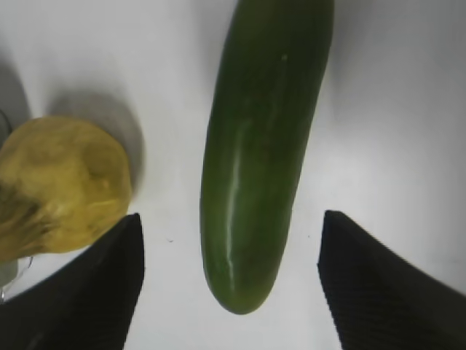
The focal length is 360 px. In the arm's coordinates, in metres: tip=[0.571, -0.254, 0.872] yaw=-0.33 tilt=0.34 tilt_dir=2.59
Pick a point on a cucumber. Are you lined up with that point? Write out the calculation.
Cucumber: at (262, 146)
Spot straight below the gripper: (258, 189)
Error right in the image ≈ 0.001 m
Error up in the image ≈ 0.019 m
Image right, in the arm's axes = (cos(yaw), sin(yaw)) = (cos(-0.33), sin(-0.33)) = (0.946, -0.324)
Image up, in the arm's axes = (-sin(yaw), cos(yaw)) = (0.324, 0.946)
Move = error right · image right + error up · image up = 0.001 · (0.946, -0.324) + 0.019 · (0.324, 0.946) = (0.007, 0.018) m
New position = tip + move = (0.571, -0.254) + (0.007, 0.018) = (0.578, -0.236) m
Distance to move = √(0.007² + 0.018²) = 0.019 m
Lined up (within 0.02 m)? 0.019 < 0.02, so yes
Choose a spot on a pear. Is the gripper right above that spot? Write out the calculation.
Pear: at (58, 187)
Spot straight below the gripper: (258, 189)
Error right in the image ≈ -0.093 m
Error up in the image ≈ -0.004 m
Image right, in the arm's axes = (cos(yaw), sin(yaw)) = (cos(-0.33), sin(-0.33)) = (0.946, -0.324)
Image up, in the arm's axes = (-sin(yaw), cos(yaw)) = (0.324, 0.946)
Move = error right · image right + error up · image up = -0.093 · (0.946, -0.324) + (-0.004) · (0.324, 0.946) = (-0.089, 0.026) m
New position = tip + move = (0.571, -0.254) + (-0.089, 0.026) = (0.482, -0.228) m
Distance to move = √((-0.089)² + 0.026²) = 0.093 m
Lined up (within 0.02 m)? 0.093 ≥ 0.02, so no
